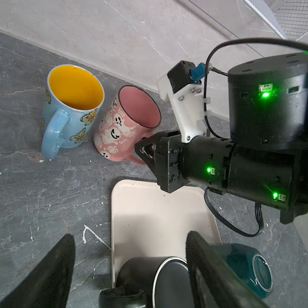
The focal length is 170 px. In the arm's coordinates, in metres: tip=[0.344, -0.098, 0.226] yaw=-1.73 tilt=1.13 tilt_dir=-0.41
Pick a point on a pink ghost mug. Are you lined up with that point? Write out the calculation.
Pink ghost mug: pixel (125, 125)
Where the gripper would land if lowered straight down: (61, 263)
Error right in the picture ≈ 0.041 m
Error up in the picture ≈ 0.169 m
Picture right, in the arm's axes = (cos(yaw), sin(yaw)) = (cos(-1.73), sin(-1.73)) = (-0.159, -0.987)
Picture up, in the arm's axes = (-sin(yaw), cos(yaw)) = (0.987, -0.159)
Move = error right · picture right + error up · picture up = 0.041 · (-0.159, -0.987) + 0.169 · (0.987, -0.159) = (0.160, -0.067) m
Goal = tip + move = (0.344, -0.098) + (0.160, -0.067) = (0.504, -0.165) m
Distance to move = √(0.160² + (-0.067)²) = 0.173 m
Lined up (within 0.02 m)? 0.173 ≥ 0.02, so no
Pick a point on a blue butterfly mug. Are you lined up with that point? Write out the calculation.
Blue butterfly mug: pixel (72, 111)
Where the gripper would land if lowered straight down: (61, 263)
Error right in the picture ≈ -0.039 m, ignoring height (the point only appears right of the landing spot because of the viewpoint)
Error up in the picture ≈ 0.162 m
Picture right, in the arm's axes = (cos(yaw), sin(yaw)) = (cos(-1.73), sin(-1.73)) = (-0.159, -0.987)
Picture up, in the arm's axes = (-sin(yaw), cos(yaw)) = (0.987, -0.159)
Move = error right · picture right + error up · picture up = -0.039 · (-0.159, -0.987) + 0.162 · (0.987, -0.159) = (0.166, 0.013) m
Goal = tip + move = (0.344, -0.098) + (0.166, 0.013) = (0.510, -0.085) m
Distance to move = √(0.166² + 0.013²) = 0.167 m
Lined up (within 0.02 m)? 0.167 ≥ 0.02, so no
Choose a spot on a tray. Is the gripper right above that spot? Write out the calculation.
Tray: pixel (151, 213)
Where the gripper would land if lowered straight down: (61, 263)
Error right in the picture ≈ 0.159 m
Error up in the picture ≈ 0.081 m
Picture right, in the arm's axes = (cos(yaw), sin(yaw)) = (cos(-1.73), sin(-1.73)) = (-0.159, -0.987)
Picture up, in the arm's axes = (-sin(yaw), cos(yaw)) = (0.987, -0.159)
Move = error right · picture right + error up · picture up = 0.159 · (-0.159, -0.987) + 0.081 · (0.987, -0.159) = (0.055, -0.170) m
Goal = tip + move = (0.344, -0.098) + (0.055, -0.170) = (0.399, -0.268) m
Distance to move = √(0.055² + (-0.170)²) = 0.179 m
Lined up (within 0.02 m)? 0.179 ≥ 0.02, so no
